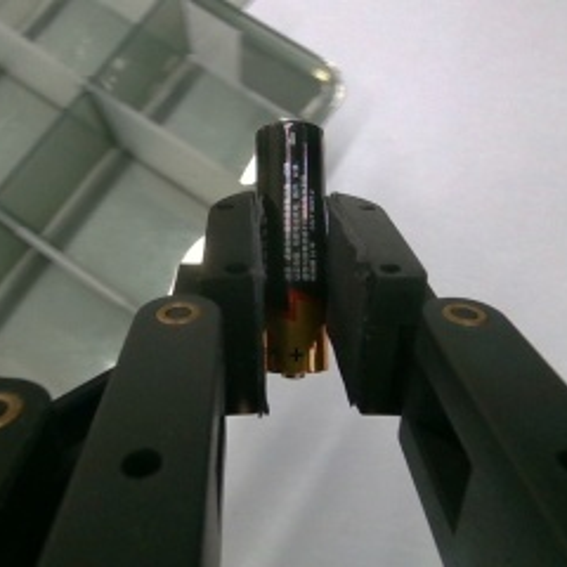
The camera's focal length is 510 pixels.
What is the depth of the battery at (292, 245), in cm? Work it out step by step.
Real span: about 5.3 cm
Endpoints: (288, 121), (298, 376)
Apparent span = sqrt((298 - 288)^2 + (376 - 121)^2) = 255 px
Distance = focal length * real span / apparent span = 510 * 5.3 / 255 = 10.6 cm
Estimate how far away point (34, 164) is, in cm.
15.6
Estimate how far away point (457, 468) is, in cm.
7.4
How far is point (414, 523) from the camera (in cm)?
16.9
